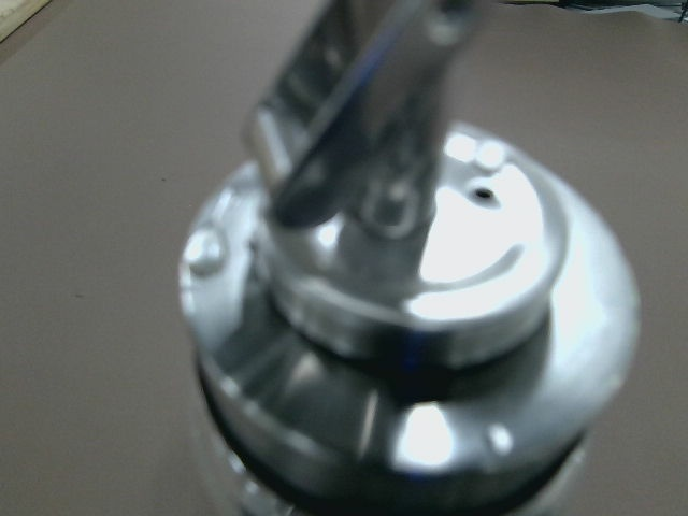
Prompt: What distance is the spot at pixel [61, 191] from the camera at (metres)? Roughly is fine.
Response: 0.30 metres

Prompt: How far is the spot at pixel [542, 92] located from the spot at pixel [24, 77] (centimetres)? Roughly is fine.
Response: 42 centimetres

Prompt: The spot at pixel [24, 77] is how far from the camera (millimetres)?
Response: 389 millimetres

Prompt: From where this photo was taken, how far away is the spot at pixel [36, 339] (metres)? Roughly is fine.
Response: 0.23 metres

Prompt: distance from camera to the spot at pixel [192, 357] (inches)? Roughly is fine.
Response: 9 inches

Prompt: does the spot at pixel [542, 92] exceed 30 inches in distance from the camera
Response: no

